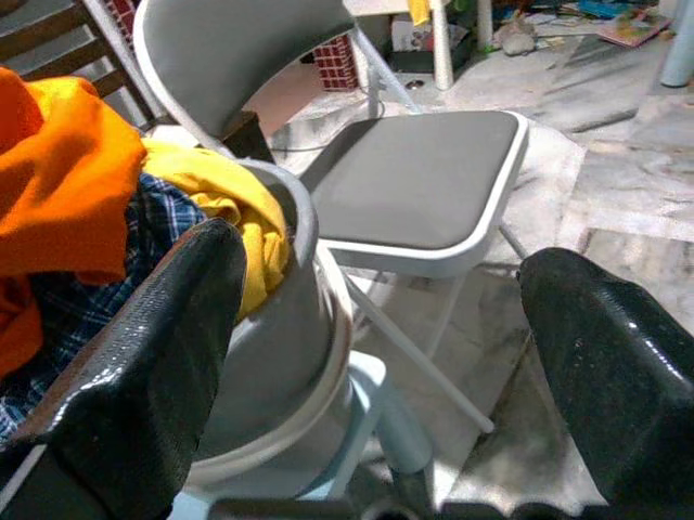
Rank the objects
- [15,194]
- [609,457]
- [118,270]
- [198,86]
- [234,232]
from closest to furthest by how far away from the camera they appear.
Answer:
[609,457]
[234,232]
[15,194]
[118,270]
[198,86]

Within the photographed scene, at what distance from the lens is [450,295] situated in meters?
0.85

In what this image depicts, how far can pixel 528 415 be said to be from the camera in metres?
0.83

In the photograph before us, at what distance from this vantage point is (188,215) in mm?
335

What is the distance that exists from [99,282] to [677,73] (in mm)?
1794

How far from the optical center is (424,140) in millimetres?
808

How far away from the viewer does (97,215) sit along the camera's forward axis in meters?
0.25

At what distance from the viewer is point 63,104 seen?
0.27 metres

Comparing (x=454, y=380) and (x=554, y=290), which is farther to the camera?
(x=454, y=380)

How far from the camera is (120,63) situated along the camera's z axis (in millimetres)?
1191

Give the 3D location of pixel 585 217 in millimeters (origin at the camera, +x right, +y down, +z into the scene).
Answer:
(624, -103, 1149)

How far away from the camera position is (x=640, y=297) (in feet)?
0.24

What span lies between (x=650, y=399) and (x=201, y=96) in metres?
0.65

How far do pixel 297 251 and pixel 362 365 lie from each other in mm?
331

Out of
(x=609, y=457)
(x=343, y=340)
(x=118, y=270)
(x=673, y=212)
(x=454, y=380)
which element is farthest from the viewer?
(x=673, y=212)

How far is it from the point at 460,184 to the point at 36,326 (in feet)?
1.86

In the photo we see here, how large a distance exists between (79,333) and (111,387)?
0.872 feet

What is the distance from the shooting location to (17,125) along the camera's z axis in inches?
9.84

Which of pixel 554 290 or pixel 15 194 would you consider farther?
pixel 15 194

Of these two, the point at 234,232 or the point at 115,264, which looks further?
the point at 115,264

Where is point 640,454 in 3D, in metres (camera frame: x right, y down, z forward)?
(0.043, 0.029, 0.064)

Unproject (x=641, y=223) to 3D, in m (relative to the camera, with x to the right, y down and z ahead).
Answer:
(0.729, -0.081, 1.084)

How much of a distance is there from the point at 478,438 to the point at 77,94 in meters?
0.82
